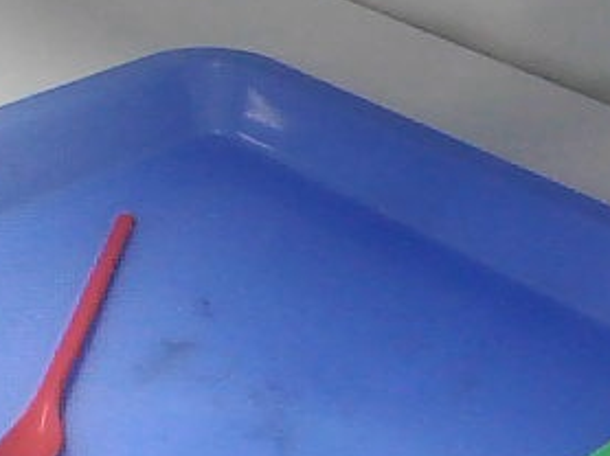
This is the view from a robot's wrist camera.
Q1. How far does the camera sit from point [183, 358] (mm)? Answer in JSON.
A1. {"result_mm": 326}

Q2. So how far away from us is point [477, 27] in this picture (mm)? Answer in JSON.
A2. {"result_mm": 550}

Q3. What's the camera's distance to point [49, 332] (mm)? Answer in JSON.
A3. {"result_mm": 333}

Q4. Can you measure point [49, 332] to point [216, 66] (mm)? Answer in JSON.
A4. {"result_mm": 150}

